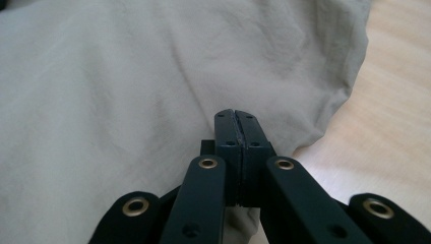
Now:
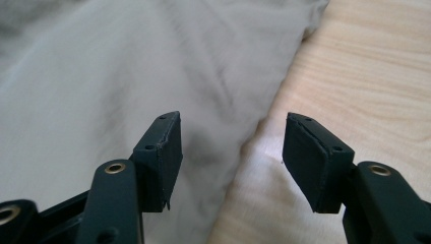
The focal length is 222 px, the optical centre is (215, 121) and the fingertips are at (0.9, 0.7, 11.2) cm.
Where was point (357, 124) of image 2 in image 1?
[424, 168]
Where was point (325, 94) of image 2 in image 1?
[388, 125]
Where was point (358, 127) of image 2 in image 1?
[426, 173]
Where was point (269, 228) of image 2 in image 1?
out of view
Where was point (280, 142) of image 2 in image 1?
[337, 175]
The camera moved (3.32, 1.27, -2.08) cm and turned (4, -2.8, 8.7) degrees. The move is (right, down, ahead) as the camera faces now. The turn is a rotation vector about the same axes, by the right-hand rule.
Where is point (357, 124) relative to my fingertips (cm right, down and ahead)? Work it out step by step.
Same point in image 1: (424, 168)
Lens distortion: small
Without the rotation = (424, 168) rotated by (-4, 2.8, -8.7) degrees = (455, 152)
Disparity in x = 455 - 357 = 98 px
Pixels from centre = 455 - 215 = 240 px
Depth = (focal length * move right - pixels from centre * move ahead) / disparity = (222 * 3.32 - 240 * (-2.08)) / 98 = (737.04 - (-499.2)) / 98 = 1236.24 / 98 = 12.6 cm
Right of the camera = (x - centre x) * depth / focal length = (357 - 215) * 12.6 / 222 = 8.1 cm
Down from the camera = (y - centre y) * depth / focal length = (124 - 121) * 12.6 / 222 = 0.2 cm
From the fingertips = (right, down, depth) - fingertips = (8.1, 0.2, 12.6) - (0.9, 0.7, 11.2) = (7.2, -0.5, 1.4) cm
Between the fingers? no
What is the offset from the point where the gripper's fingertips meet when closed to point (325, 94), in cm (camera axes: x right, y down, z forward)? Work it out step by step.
Same point in image 1: (388, 125)
Lens distortion: small
Without the rotation = (388, 125) rotated by (-4, 2.8, -8.7) degrees = (406, 113)
Disparity in x = 406 - 325 = 81 px
Pixels from centre = 406 - 215 = 191 px
Depth = (focal length * move right - pixels from centre * move ahead) / disparity = (222 * 3.32 - 191 * (-2.08)) / 81 = (737.04 - (-397.28)) / 81 = 1134.32 / 81 = 14.0 cm
Right of the camera = (x - centre x) * depth / focal length = (325 - 215) * 14.0 / 222 = 6.9 cm
Down from the camera = (y - centre y) * depth / focal length = (94 - 121) * 14.0 / 222 = -1.7 cm
From the fingertips = (right, down, depth) - fingertips = (6.9, -1.7, 14.0) - (0.9, 0.7, 11.2) = (6.0, -2.4, 2.8) cm
Between the fingers? no
